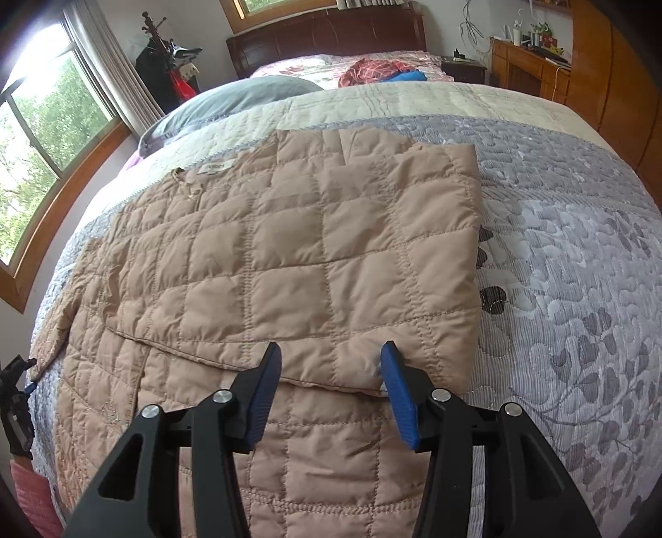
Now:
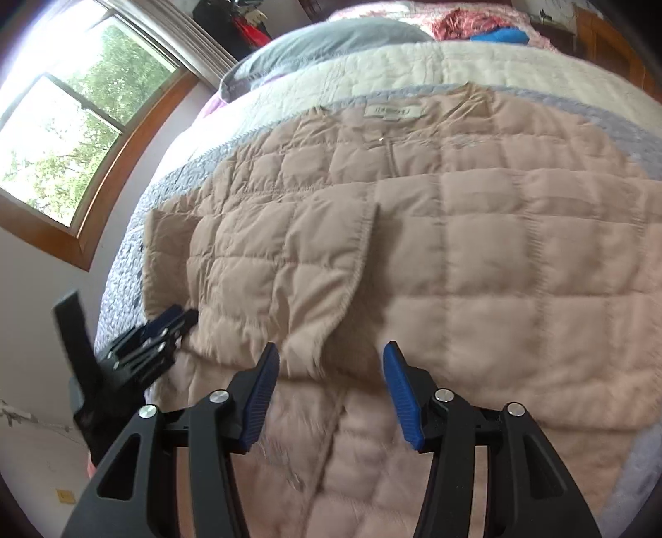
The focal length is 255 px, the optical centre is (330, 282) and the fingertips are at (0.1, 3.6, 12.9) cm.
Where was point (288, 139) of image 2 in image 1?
[151, 196]
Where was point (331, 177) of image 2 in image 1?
[163, 221]
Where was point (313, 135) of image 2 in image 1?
[163, 192]
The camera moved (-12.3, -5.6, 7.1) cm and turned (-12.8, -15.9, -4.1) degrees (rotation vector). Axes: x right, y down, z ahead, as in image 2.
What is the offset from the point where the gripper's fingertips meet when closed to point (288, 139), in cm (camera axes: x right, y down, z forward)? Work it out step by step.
Match in image 1: (151, 196)
Lens distortion: too large to triangulate
Depth ≈ 24.9 cm
Right of the camera ≈ -4.7 cm
Down from the camera ≈ -15.9 cm
From the fingertips = (right, down, depth) - fingertips = (-4.7, -15.9, 24.9) - (0.1, 3.6, 12.9) = (-4.8, -19.5, 12.0) cm
Between the fingers? no
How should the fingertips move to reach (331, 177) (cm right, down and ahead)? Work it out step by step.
Match in image 1: (163, 221)
Lens distortion: too large to triangulate
Depth ≈ 20.8 cm
Right of the camera ≈ 0.0 cm
Down from the camera ≈ -9.1 cm
From the fingertips = (right, down, depth) - fingertips = (0.0, -9.1, 20.8) - (0.1, 3.6, 12.9) = (-0.1, -12.7, 7.9) cm
Between the fingers? no
